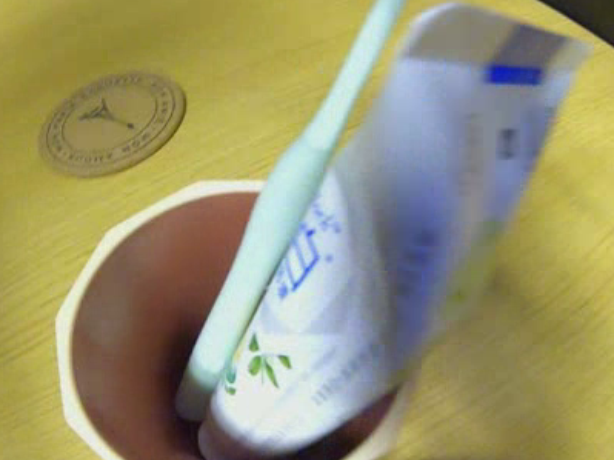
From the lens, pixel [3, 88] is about 31 centimetres away.
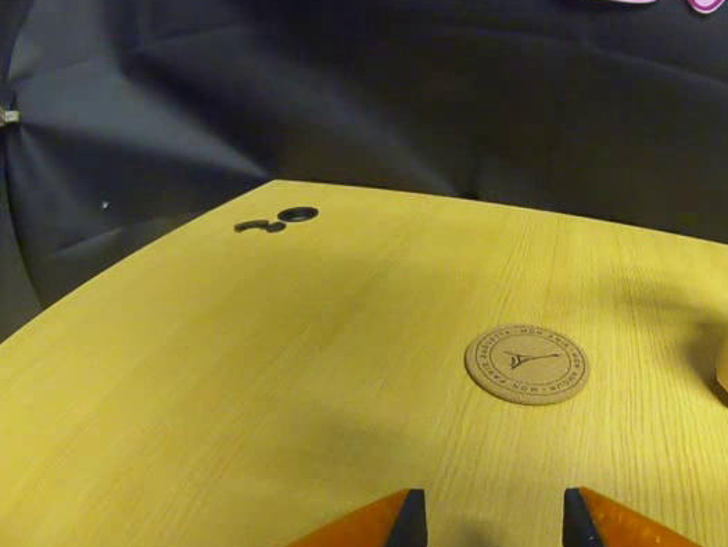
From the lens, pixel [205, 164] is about 69 centimetres away.
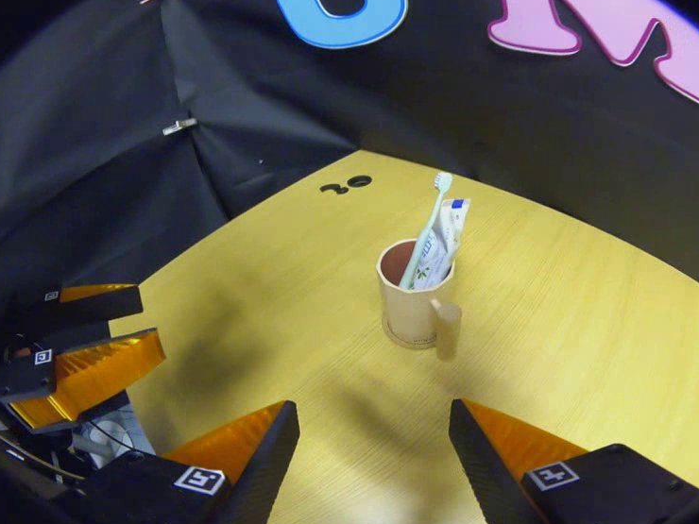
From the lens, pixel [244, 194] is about 96 centimetres away.
